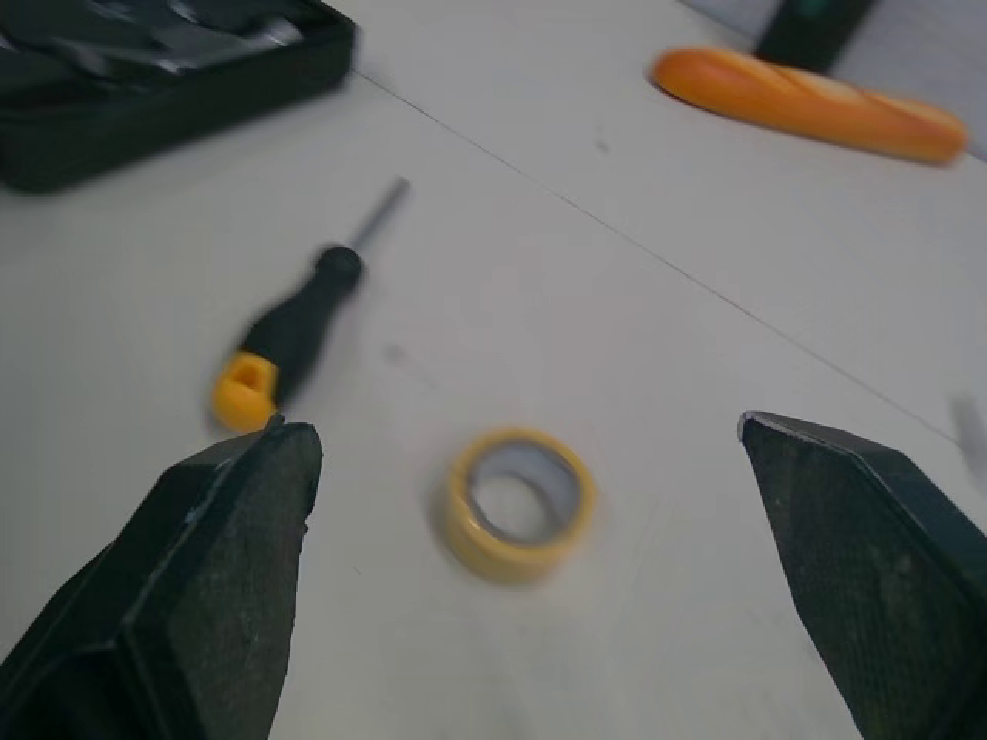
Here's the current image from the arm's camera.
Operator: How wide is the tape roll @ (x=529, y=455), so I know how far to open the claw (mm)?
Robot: ~48 millimeters
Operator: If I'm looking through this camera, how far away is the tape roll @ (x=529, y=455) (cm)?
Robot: ~18.9 centimeters
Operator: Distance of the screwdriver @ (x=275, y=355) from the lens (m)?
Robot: ~0.194 meters
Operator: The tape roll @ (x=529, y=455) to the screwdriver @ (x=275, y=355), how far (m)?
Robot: ~0.087 meters
